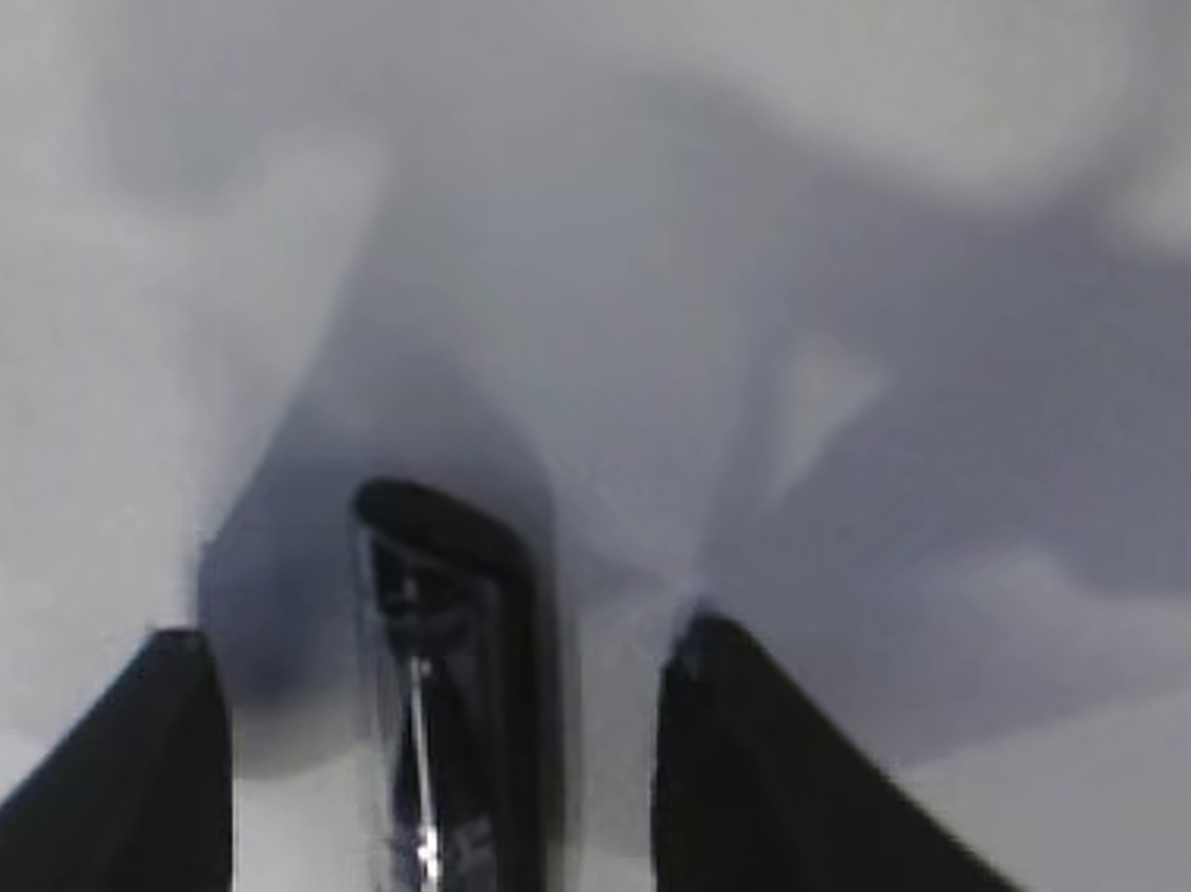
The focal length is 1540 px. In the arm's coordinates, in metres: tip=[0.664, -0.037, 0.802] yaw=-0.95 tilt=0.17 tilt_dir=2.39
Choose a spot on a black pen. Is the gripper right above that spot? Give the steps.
Black pen: pixel (447, 818)
Spot straight below the gripper: (436, 669)
Offset right in the picture ≈ 0.003 m
Offset up in the picture ≈ -0.008 m
Picture right, in the arm's axes = (cos(yaw), sin(yaw)) = (cos(-0.95), sin(-0.95)) = (0.582, -0.813)
Picture up, in the arm's axes = (-sin(yaw), cos(yaw)) = (0.813, 0.582)
Move = offset right × picture right + offset up × picture up = 0.003 × (0.582, -0.813) + (-0.008) × (0.813, 0.582) = (-0.005, -0.007) m
New position = tip + move = (0.664, -0.037) + (-0.005, -0.007) = (0.659, -0.044) m
Length of the move = √((-0.005)² + (-0.007)²) = 0.009 m
Lined up (within 0.02 m)? 0.009 < 0.02, so yes
